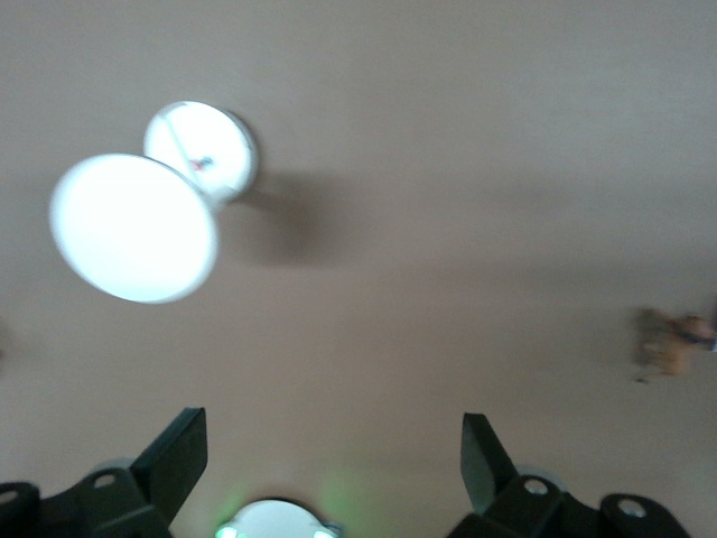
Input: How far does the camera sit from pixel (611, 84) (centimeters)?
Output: 50.3 cm
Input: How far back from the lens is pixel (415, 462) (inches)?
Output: 26.3 in
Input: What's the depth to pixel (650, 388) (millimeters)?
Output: 621 mm
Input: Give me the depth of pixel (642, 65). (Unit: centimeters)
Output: 49.7 cm
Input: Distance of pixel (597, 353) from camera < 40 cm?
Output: no
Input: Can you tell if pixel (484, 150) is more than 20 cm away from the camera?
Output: yes
